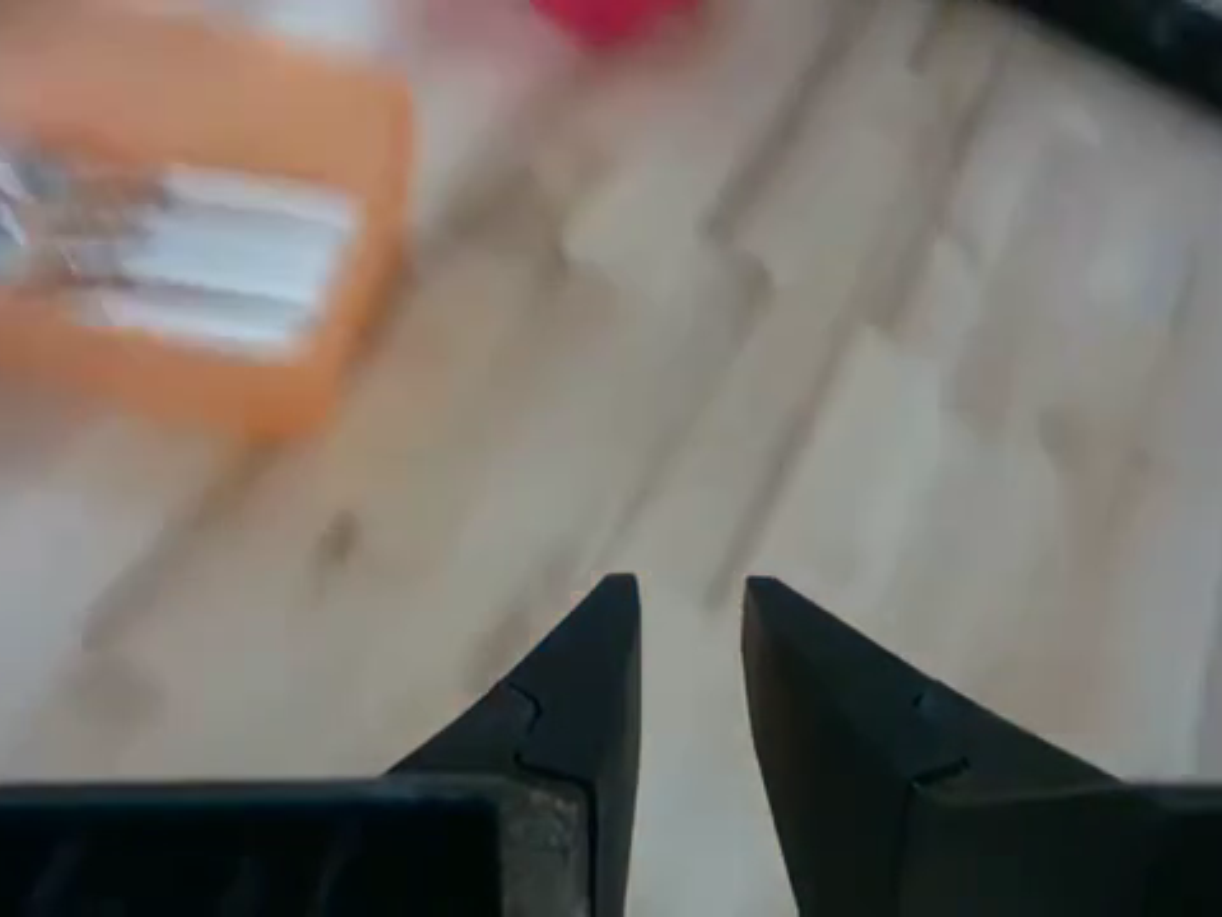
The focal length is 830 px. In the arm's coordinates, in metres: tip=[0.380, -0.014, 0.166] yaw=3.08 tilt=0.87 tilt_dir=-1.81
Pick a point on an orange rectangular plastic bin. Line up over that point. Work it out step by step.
Orange rectangular plastic bin: at (143, 90)
Where the gripper would land: (538, 786)
Offset right in the image ≈ -0.166 m
Offset up in the image ≈ 0.237 m
Image right, in the arm's axes = (cos(yaw), sin(yaw)) = (cos(3.08), sin(3.08)) = (-0.998, 0.062)
Image up, in the arm's axes = (-sin(yaw), cos(yaw)) = (-0.062, -0.998)
Move = offset right × image right + offset up × image up = -0.166 × (-0.998, 0.062) + 0.237 × (-0.062, -0.998) = (0.151, -0.247) m
Goal = tip + move = (0.380, -0.014) + (0.151, -0.247) = (0.531, -0.261) m
Distance to move = √(0.151² + (-0.247)²) = 0.289 m
Lined up already (within 0.02 m)? 0.289 ≥ 0.02, so no
